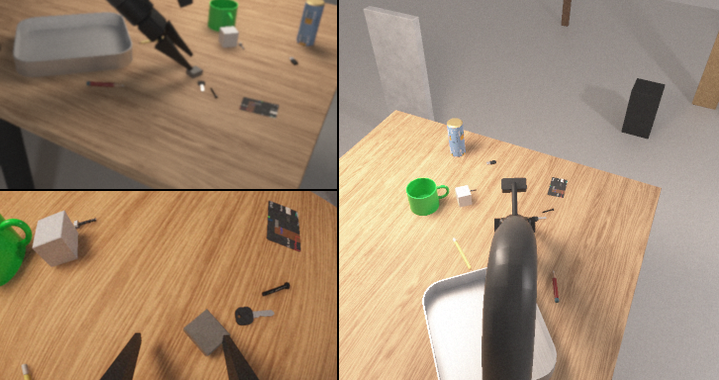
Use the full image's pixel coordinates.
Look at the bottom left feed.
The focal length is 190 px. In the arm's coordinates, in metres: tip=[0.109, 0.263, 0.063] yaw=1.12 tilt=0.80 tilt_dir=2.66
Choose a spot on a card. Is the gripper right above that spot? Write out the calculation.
Card: pixel (283, 226)
Where the gripper would land if lowered straight down: (181, 341)
Error right in the image ≈ 0.144 m
Error up in the image ≈ 0.156 m
Image right, in the arm's axes = (cos(yaw), sin(yaw)) = (cos(1.12), sin(1.12)) = (0.436, 0.900)
Image up, in the arm's axes = (-sin(yaw), cos(yaw)) = (-0.900, 0.436)
Move = error right × image right + error up × image up = 0.144 × (0.436, 0.900) + 0.156 × (-0.900, 0.436) = (-0.078, 0.198) m
Goal = tip + move = (0.109, 0.263) + (-0.078, 0.198) = (0.031, 0.461) m
Length of the move = √((-0.078)² + 0.198²) = 0.213 m
Lined up (within 0.02 m)? 0.213 ≥ 0.02, so no
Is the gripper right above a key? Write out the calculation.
Key: pixel (250, 315)
Where the gripper would land if lowered straight down: (181, 341)
Error right in the image ≈ 0.070 m
Error up in the image ≈ 0.026 m
Image right, in the arm's axes = (cos(yaw), sin(yaw)) = (cos(1.12), sin(1.12)) = (0.436, 0.900)
Image up, in the arm's axes = (-sin(yaw), cos(yaw)) = (-0.900, 0.436)
Move = error right × image right + error up × image up = 0.070 × (0.436, 0.900) + 0.026 × (-0.900, 0.436) = (0.007, 0.074) m
Goal = tip + move = (0.109, 0.263) + (0.007, 0.074) = (0.116, 0.337) m
Length of the move = √(0.007² + 0.074²) = 0.074 m
Lined up (within 0.02 m)? 0.074 ≥ 0.02, so no
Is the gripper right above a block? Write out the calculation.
Block: pixel (206, 332)
Where the gripper would land if lowered straight down: (181, 341)
Error right in the image ≈ 0.022 m
Error up in the image ≈ 0.007 m
Image right, in the arm's axes = (cos(yaw), sin(yaw)) = (cos(1.12), sin(1.12)) = (0.436, 0.900)
Image up, in the arm's axes = (-sin(yaw), cos(yaw)) = (-0.900, 0.436)
Move = error right × image right + error up × image up = 0.022 × (0.436, 0.900) + 0.007 × (-0.900, 0.436) = (0.003, 0.023) m
Goal = tip + move = (0.109, 0.263) + (0.003, 0.023) = (0.112, 0.286) m
Length of the move = √(0.003² + 0.023²) = 0.023 m
Lined up (within 0.02 m)? 0.023 ≥ 0.02, so no
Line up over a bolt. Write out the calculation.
Bolt: pixel (277, 289)
Where the gripper would land if lowered straight down: (181, 341)
Error right in the image ≈ 0.106 m
Error up in the image ≈ 0.055 m
Image right, in the arm's axes = (cos(yaw), sin(yaw)) = (cos(1.12), sin(1.12)) = (0.436, 0.900)
Image up, in the arm's axes = (-sin(yaw), cos(yaw)) = (-0.900, 0.436)
Move = error right × image right + error up × image up = 0.106 × (0.436, 0.900) + 0.055 × (-0.900, 0.436) = (-0.003, 0.119) m
Goal = tip + move = (0.109, 0.263) + (-0.003, 0.119) = (0.106, 0.382) m
Length of the move = √((-0.003)² + 0.119²) = 0.119 m
Lined up already (within 0.02 m)? 0.119 ≥ 0.02, so no
